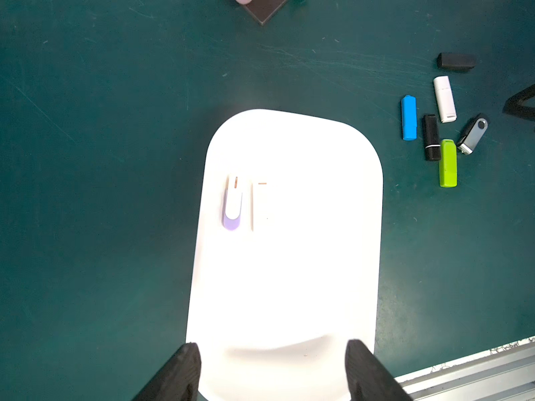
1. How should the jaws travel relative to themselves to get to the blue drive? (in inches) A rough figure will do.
right: 7 inches; up: 3 inches; forward: 10 inches
